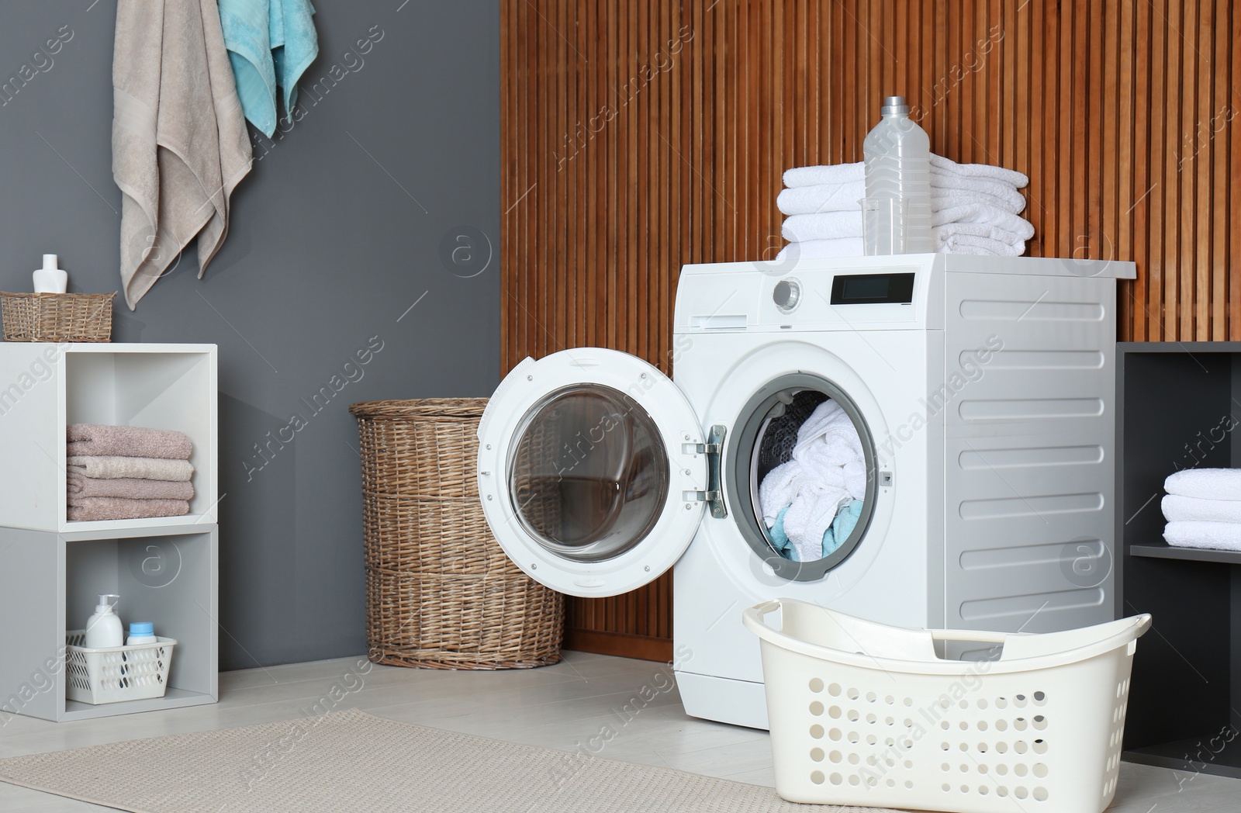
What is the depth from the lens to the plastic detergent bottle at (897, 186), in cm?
270.9
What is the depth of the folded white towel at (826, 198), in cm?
287.7
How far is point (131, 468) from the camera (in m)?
3.010
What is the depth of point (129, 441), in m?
3.018
